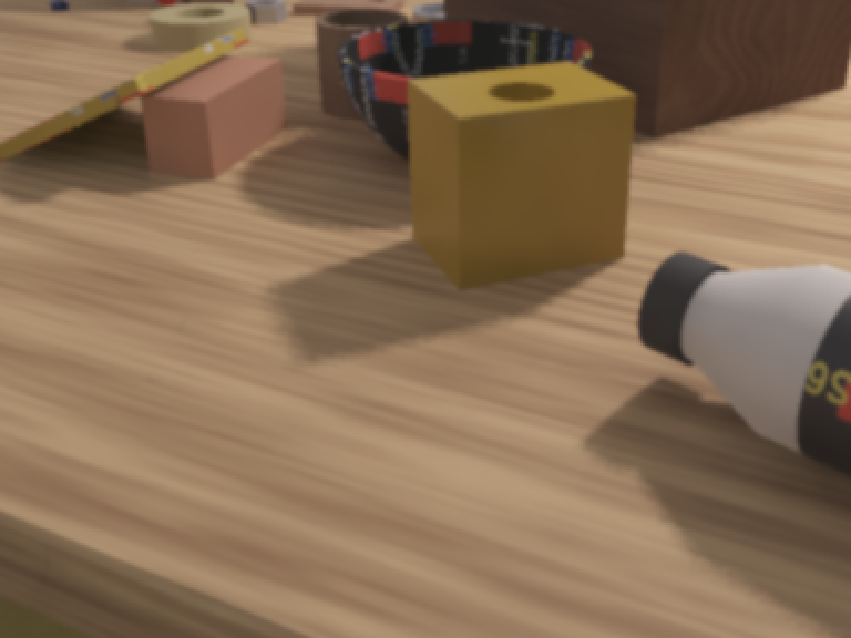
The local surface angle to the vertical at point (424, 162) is 0 deg.
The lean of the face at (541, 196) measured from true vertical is 0 deg.
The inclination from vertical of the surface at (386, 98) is 11 deg.
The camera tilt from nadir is 60 deg.
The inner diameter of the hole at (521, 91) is 2.4 centimetres.
